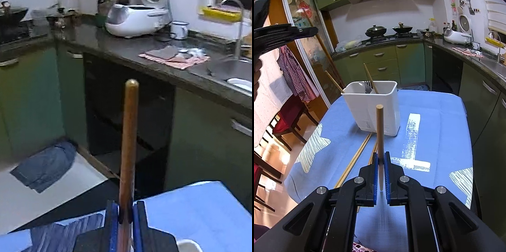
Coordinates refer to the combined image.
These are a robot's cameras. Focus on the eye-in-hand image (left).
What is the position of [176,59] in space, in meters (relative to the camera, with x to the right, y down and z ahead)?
(0.205, -0.269, 1.084)

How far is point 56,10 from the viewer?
1822 millimetres

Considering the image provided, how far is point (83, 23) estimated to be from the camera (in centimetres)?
184.1

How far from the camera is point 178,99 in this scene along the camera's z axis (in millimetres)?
1013

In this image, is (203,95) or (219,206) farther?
(203,95)

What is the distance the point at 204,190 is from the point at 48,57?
1285mm

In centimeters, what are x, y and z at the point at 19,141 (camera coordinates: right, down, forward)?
(-68.1, 9.4, 168.3)

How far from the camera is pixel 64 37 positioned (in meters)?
1.503

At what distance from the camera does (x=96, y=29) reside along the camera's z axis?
5.432ft

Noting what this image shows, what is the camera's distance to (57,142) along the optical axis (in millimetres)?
1935

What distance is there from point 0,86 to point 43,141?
527mm

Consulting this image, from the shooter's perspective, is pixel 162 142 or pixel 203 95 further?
pixel 162 142

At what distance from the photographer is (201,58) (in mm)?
1109

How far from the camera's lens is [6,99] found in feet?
4.874

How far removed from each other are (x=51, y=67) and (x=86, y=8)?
656 mm

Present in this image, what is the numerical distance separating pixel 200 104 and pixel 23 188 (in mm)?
1179

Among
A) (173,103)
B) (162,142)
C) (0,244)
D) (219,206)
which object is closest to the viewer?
(0,244)

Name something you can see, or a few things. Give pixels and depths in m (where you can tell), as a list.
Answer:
- blue tablecloth [238, 221]: 0.513 m
- dark brown chopstick [128, 136]
- white utensil holder [195, 251]: 0.294 m
